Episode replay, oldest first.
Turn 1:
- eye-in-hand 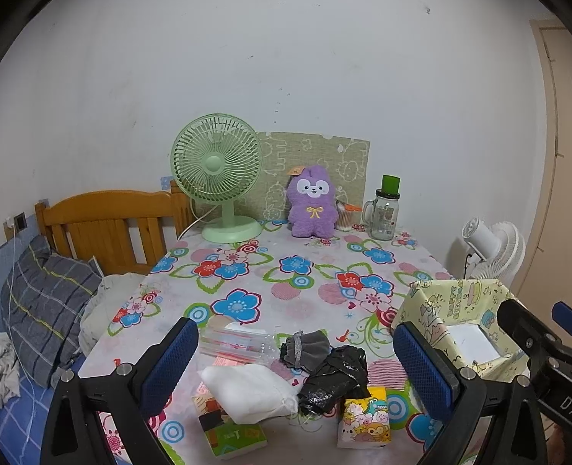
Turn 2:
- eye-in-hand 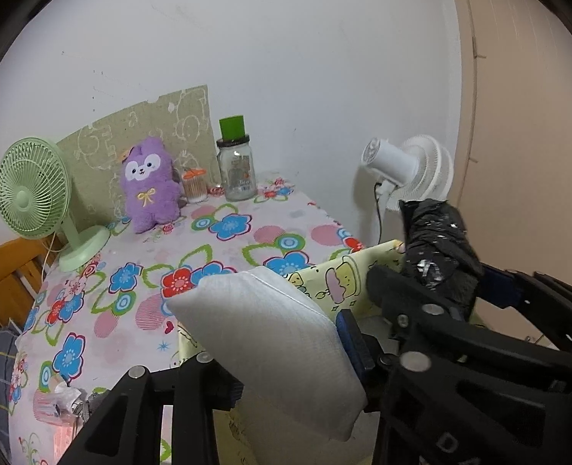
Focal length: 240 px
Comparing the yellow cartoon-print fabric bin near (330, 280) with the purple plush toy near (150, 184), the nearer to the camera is the yellow cartoon-print fabric bin.
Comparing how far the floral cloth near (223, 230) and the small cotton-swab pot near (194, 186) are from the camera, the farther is the small cotton-swab pot.
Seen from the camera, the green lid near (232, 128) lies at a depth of 44.8 centimeters.
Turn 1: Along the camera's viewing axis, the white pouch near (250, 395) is 17.5 centimeters out.
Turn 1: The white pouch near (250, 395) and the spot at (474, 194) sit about 103.8 centimeters from each other.
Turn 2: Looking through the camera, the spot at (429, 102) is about 73.2 centimeters away.
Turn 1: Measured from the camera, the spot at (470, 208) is 76.3 centimeters away.
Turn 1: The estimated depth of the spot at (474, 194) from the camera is 74.0 centimeters.
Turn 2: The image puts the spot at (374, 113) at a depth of 69.2 centimeters.
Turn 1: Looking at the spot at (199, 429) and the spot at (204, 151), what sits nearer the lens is the spot at (199, 429).
